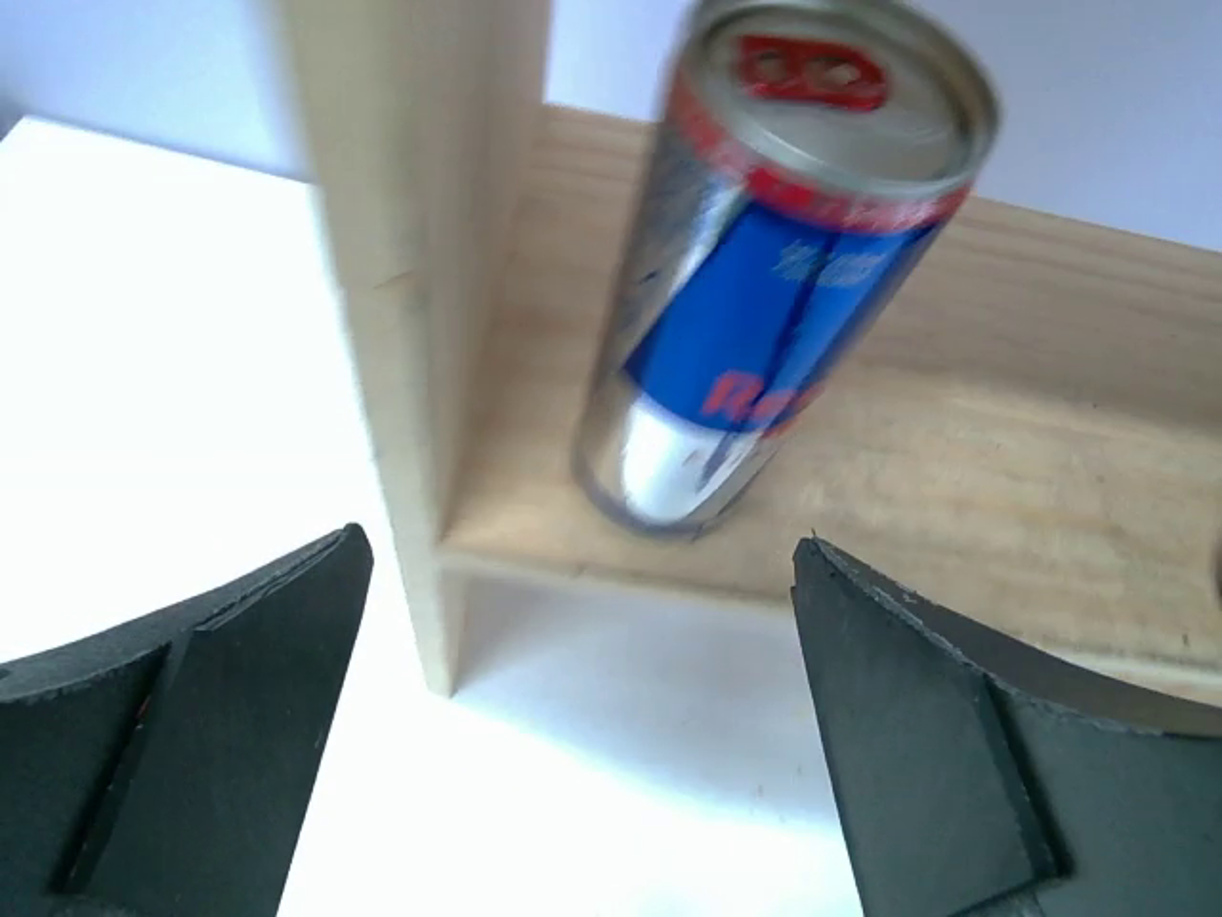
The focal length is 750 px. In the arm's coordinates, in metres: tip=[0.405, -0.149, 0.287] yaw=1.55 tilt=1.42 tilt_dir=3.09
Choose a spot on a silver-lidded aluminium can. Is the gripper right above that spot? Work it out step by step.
Silver-lidded aluminium can: pixel (825, 134)
Going straight down, the gripper lands at: (490, 765)
Offset right in the picture ≈ 0.027 m
Offset up in the picture ≈ 0.044 m
Picture right, in the arm's axes = (cos(yaw), sin(yaw)) = (cos(1.55), sin(1.55)) = (0.021, 1.000)
Picture up, in the arm's axes = (-sin(yaw), cos(yaw)) = (-1.000, 0.021)
Move = offset right × picture right + offset up × picture up = 0.027 × (0.021, 1.000) + 0.044 × (-1.000, 0.021) = (-0.043, 0.028) m
Target = tip + move = (0.405, -0.149) + (-0.043, 0.028) = (0.362, -0.121) m
Distance to move = √((-0.043)² + 0.028²) = 0.051 m
Lined up (within 0.02 m)? 0.051 ≥ 0.02, so no
